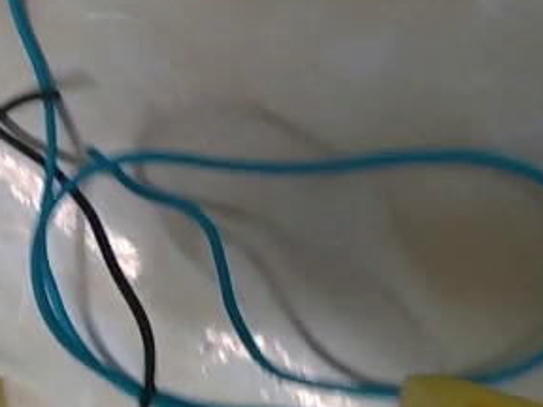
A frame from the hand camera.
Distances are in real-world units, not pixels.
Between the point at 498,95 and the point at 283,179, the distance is 38 millimetres.
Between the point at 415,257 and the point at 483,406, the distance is 46 millimetres.
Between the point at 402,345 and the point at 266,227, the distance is 31 millimetres.
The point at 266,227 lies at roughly 132 millimetres from the camera.
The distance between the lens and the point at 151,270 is 137 millimetres.
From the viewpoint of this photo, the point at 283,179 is 130 millimetres away.
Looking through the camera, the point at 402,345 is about 133 millimetres away.
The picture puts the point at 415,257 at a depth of 130 millimetres.
